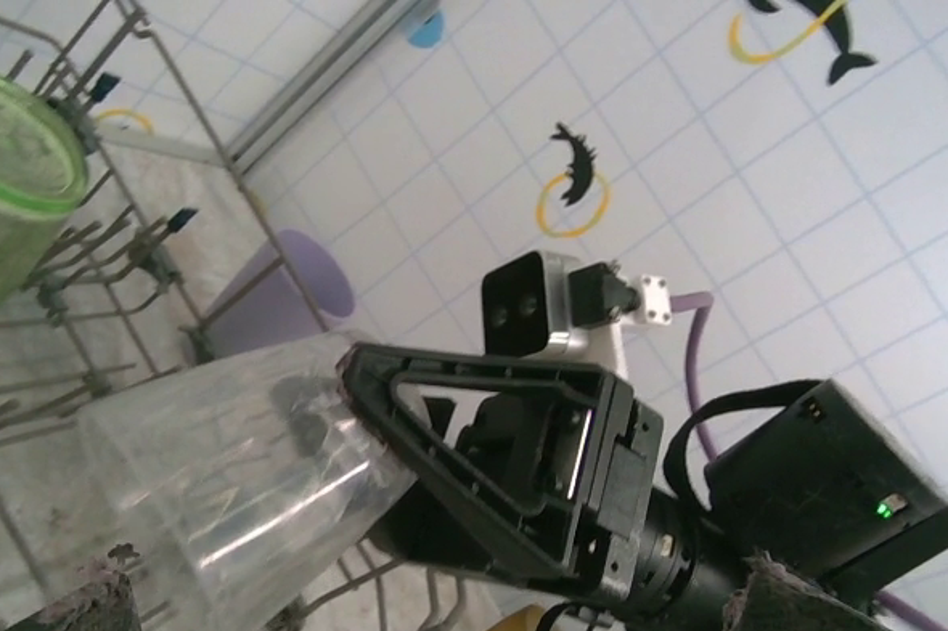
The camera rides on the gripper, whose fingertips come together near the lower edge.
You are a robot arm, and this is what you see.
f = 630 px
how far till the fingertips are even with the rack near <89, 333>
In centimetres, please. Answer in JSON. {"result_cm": 34.2}
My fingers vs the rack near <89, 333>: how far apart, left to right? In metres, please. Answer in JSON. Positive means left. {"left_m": 0.247}
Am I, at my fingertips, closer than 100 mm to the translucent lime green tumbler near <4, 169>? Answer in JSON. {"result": false}
